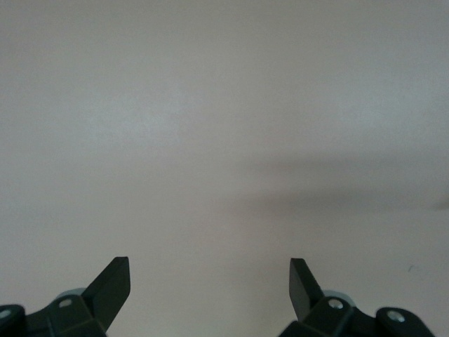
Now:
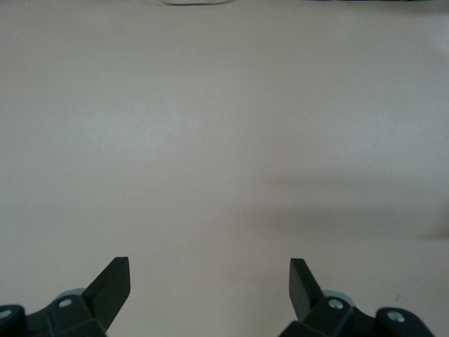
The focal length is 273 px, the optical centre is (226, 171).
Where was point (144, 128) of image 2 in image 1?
[145, 107]
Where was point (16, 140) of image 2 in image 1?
[8, 126]
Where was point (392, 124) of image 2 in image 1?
[404, 92]
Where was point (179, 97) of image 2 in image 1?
[179, 73]
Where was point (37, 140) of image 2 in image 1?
[31, 125]
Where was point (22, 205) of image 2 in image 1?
[21, 195]
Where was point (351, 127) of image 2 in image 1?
[361, 97]
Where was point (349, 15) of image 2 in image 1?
out of view
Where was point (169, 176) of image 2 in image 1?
[173, 157]
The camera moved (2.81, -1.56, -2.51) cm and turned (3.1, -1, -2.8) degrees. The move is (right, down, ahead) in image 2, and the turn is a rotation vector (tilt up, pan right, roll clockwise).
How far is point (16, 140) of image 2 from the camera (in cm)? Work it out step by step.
Same point in image 1: (8, 126)
Lens distortion: small
Without the rotation = (8, 126) rotated by (-3.1, 1, 2.8) degrees = (19, 131)
Disparity in y = 131 - 140 = -9 px, too small to triangulate
Depth by eye ≈ 63.7 cm
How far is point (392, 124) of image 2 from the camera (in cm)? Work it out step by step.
Same point in image 1: (404, 92)
Lens distortion: small
Without the rotation = (404, 92) rotated by (-3.1, 1, 2.8) degrees = (412, 116)
Disparity in x = 412 - 392 = 20 px
Pixels from centre = 412 - 226 = 186 px
Depth = (focal length · move right - pixels from centre · move ahead) / disparity = (273 · 2.81 - 186 · (-2.51)) / 20 = (767.13 - (-466.86)) / 20 = 1233.99 / 20 = 61.7 cm
